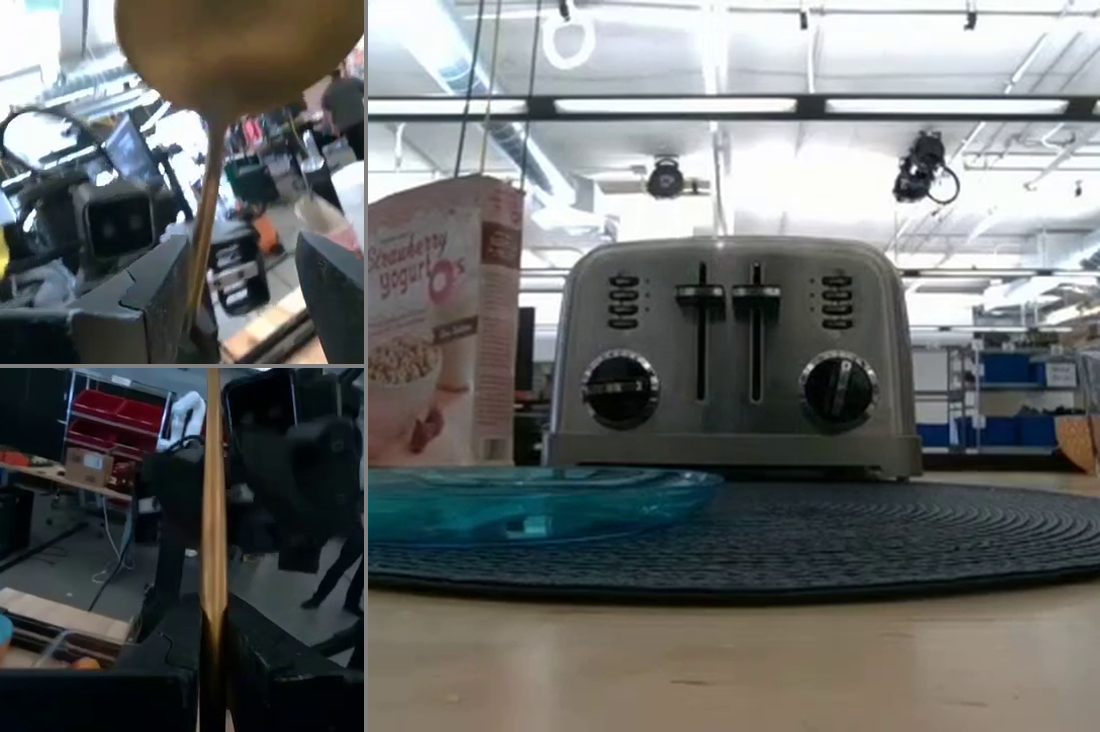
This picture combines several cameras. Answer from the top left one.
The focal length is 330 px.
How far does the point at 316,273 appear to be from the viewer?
87mm

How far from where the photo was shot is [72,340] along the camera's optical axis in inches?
1.45

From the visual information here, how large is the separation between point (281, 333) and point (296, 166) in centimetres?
448.2

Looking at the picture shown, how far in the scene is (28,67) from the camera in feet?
13.844

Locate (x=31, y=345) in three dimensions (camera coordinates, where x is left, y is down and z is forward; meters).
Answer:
(0.016, 0.018, 0.038)

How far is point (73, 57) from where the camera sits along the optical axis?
4496 mm

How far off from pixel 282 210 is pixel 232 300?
4.249 m

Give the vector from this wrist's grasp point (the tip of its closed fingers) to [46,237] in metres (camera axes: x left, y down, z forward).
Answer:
(0.130, 0.025, 0.166)

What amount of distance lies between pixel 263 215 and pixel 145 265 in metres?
3.428

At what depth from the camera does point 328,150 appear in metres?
4.825

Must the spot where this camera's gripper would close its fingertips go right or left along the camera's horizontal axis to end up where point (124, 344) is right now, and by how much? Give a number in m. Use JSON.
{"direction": "left", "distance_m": 0.030}

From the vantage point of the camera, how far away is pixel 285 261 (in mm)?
2984

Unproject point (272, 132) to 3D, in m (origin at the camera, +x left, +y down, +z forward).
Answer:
(-1.415, -0.781, 4.983)

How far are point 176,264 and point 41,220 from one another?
22.3 cm

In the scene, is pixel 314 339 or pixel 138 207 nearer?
pixel 138 207

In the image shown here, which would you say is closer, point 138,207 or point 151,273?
point 151,273

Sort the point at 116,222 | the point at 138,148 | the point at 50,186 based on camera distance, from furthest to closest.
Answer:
the point at 138,148, the point at 50,186, the point at 116,222

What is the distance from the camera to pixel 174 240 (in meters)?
0.095

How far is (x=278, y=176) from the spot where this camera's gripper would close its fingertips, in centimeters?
509.2

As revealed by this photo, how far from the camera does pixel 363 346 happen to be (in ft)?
0.215

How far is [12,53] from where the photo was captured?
3826 millimetres

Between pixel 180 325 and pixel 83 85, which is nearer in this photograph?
pixel 180 325

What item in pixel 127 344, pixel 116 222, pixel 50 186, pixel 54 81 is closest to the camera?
pixel 127 344

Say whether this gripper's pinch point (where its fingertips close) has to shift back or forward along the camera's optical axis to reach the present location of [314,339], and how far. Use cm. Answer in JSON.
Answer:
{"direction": "forward", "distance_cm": 55.6}

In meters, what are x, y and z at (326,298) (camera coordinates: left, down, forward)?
(-0.038, 0.031, 0.082)

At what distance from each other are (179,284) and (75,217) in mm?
195

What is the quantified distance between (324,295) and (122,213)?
165 mm
